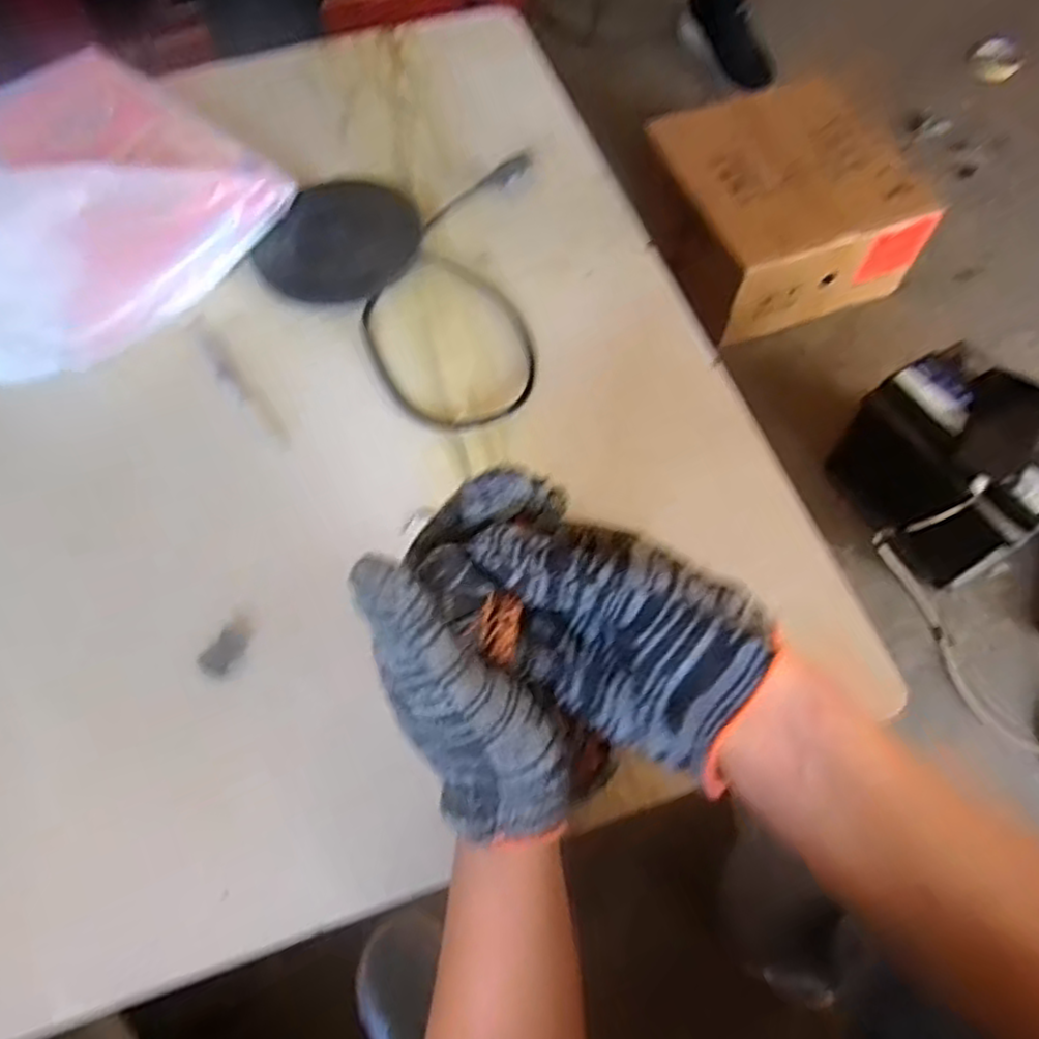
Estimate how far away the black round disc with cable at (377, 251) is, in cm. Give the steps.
Opposite edges: (251, 253), (529, 396)
Actual size ≈ 25.3 cm
Size in pixels = √((529 - 251)² + (396 - 253)²) = 313 px
Focal length ≈ 740 px
Depth = focal length × actual size / size in pixels = 740 × 25.3 / 313 = 59.8 cm
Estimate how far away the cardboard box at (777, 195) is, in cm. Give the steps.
Opposite edges: (678, 281), (945, 208)
Actual size ≈ 41.7 cm
Size in pixels = √((945 - 678)² + (281 - 208)²) = 277 px
Depth = focal length × actual size / size in pixels = 740 × 41.7 / 277 = 111.4 cm
